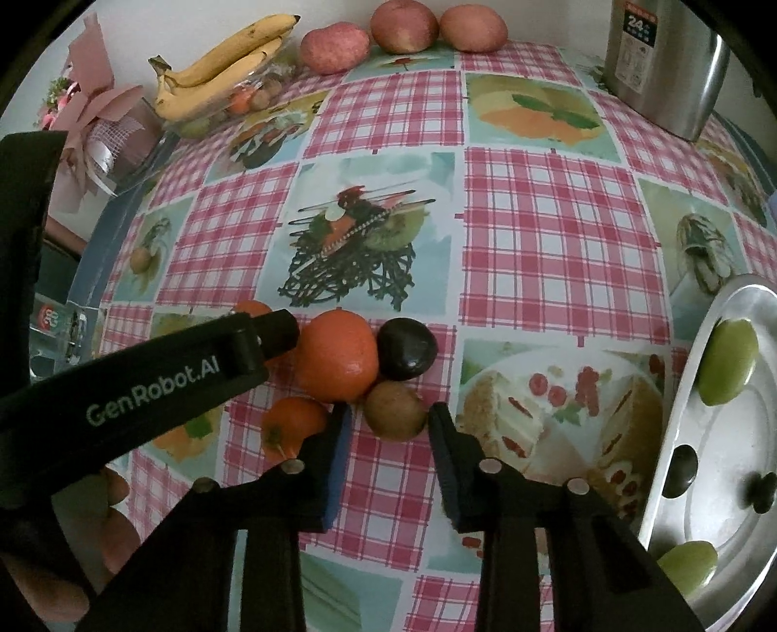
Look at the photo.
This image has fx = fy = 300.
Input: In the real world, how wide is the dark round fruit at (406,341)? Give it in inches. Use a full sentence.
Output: The width across the dark round fruit at (406,341) works out to 1.0 in.
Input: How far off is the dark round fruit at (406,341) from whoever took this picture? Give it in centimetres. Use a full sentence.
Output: The dark round fruit at (406,341) sits 12.2 cm from the camera.
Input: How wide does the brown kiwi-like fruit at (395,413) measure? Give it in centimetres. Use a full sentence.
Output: The width across the brown kiwi-like fruit at (395,413) works out to 2.3 cm.
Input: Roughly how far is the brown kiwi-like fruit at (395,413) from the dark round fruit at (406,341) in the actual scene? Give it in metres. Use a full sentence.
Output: From the brown kiwi-like fruit at (395,413) to the dark round fruit at (406,341) it is 0.030 m.
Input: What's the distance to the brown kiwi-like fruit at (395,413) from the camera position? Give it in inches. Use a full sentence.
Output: From where the picture was taken, the brown kiwi-like fruit at (395,413) is about 4.5 in away.
